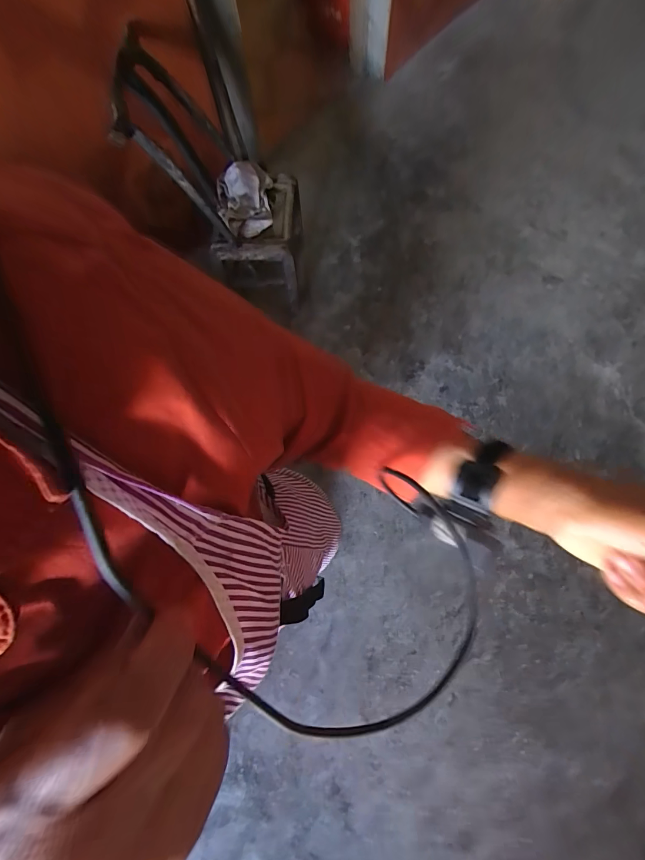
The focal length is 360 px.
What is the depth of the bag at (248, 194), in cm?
123.4
